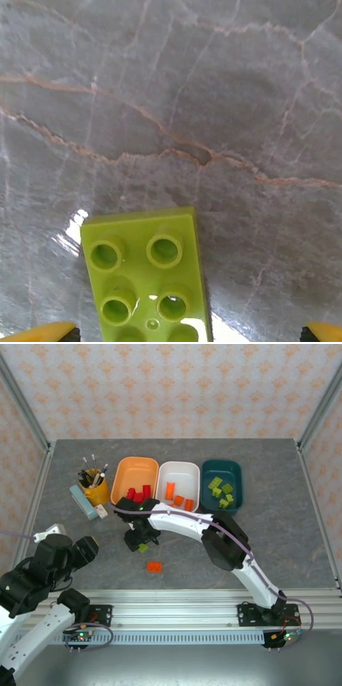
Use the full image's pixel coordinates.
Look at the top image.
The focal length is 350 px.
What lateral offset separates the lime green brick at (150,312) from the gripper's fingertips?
left by 1.1 centimeters
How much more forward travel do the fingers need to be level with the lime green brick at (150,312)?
0.7 centimeters
